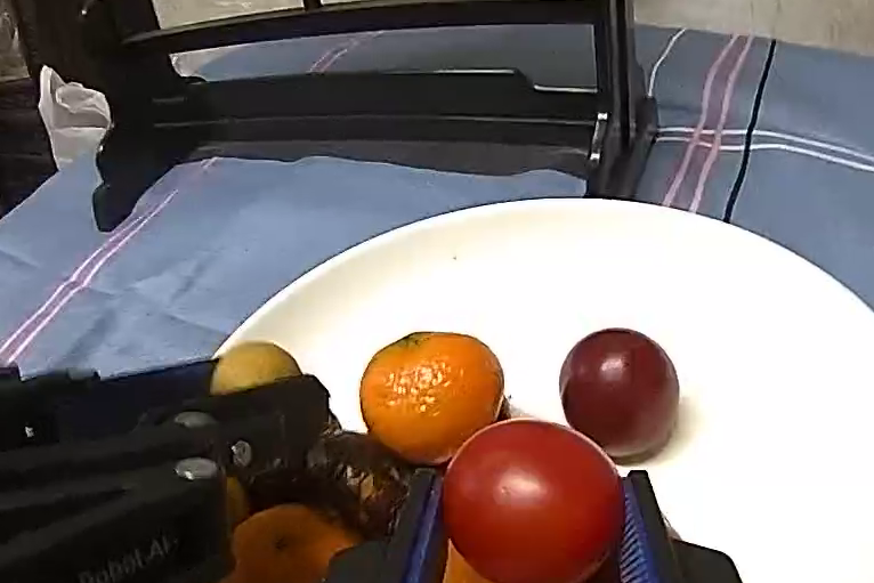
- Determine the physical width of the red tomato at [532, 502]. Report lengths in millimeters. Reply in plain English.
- The real width of the red tomato at [532, 502] is roughly 30 millimeters.
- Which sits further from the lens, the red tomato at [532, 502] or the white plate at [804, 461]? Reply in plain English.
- Given the white plate at [804, 461] and the red tomato at [532, 502], the farther one from the lens is the white plate.
